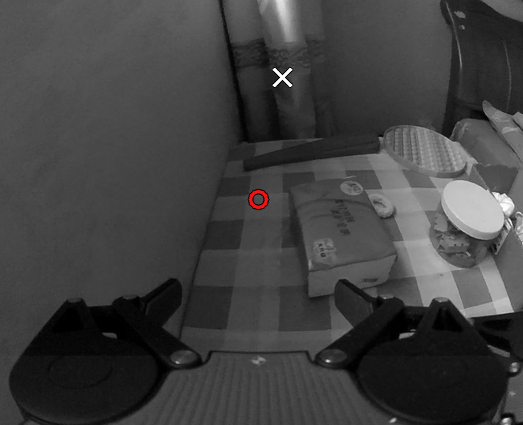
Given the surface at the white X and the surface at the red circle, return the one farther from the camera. the surface at the white X
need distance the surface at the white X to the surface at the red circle 11.6 inches
